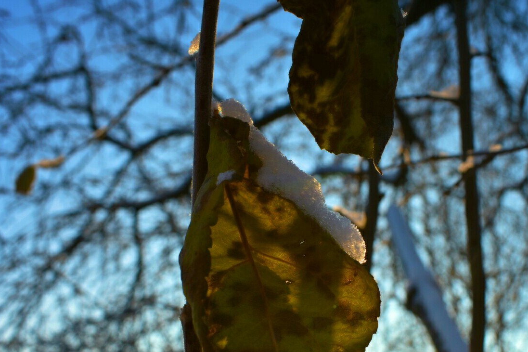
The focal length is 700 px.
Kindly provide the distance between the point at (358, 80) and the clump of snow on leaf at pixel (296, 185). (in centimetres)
3.0 cm

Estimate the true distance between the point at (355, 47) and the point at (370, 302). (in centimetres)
6.2 cm

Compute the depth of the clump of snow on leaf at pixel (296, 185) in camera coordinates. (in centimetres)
16.9 cm

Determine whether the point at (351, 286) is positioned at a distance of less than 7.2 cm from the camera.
no

